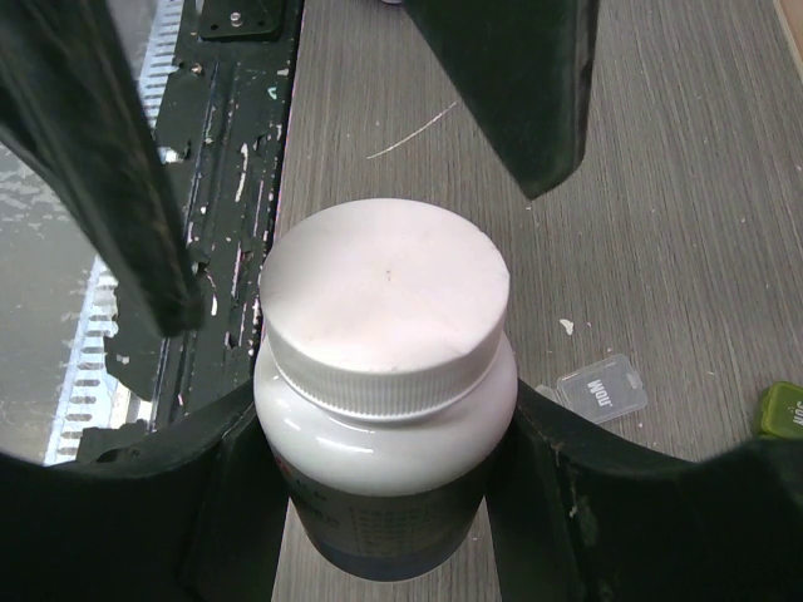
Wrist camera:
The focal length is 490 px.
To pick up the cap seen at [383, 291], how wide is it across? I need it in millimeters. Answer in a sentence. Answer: The cap seen at [383, 291] has a width of 37mm.
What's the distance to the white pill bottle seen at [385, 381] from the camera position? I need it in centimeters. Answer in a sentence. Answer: The camera is separated from the white pill bottle seen at [385, 381] by 6.9cm.
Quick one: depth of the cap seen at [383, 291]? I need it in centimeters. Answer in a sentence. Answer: The distance between the lens and the cap seen at [383, 291] is 7.6cm.
